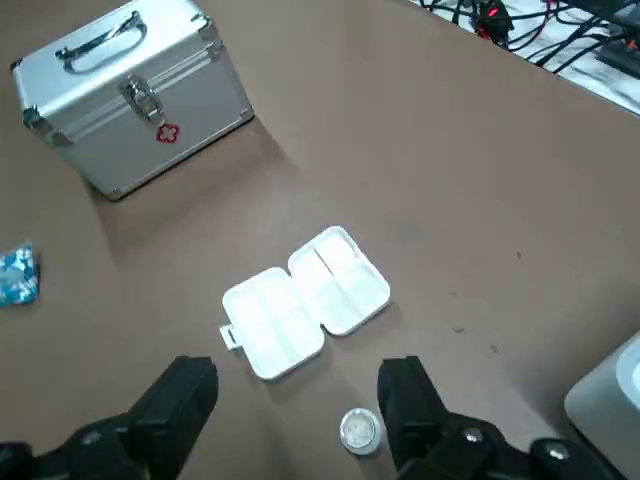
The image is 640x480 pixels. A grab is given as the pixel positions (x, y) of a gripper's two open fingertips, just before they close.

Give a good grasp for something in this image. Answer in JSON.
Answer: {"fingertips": [[345, 463], [381, 405]]}

